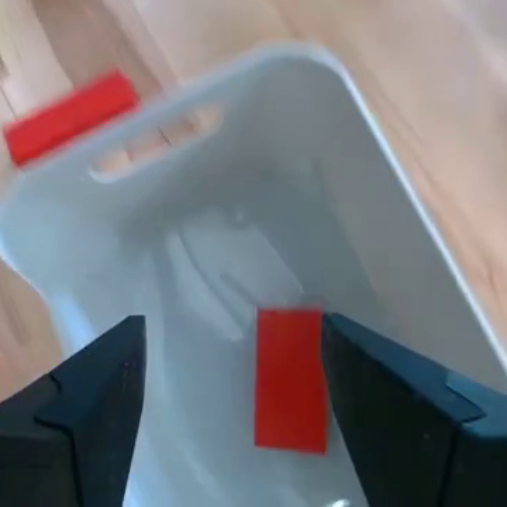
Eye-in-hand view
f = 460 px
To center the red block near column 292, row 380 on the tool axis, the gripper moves 3.2 cm right and 6.6 cm down.
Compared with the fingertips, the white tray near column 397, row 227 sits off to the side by 6.2 cm right.
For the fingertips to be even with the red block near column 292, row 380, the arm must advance 7.2 cm.
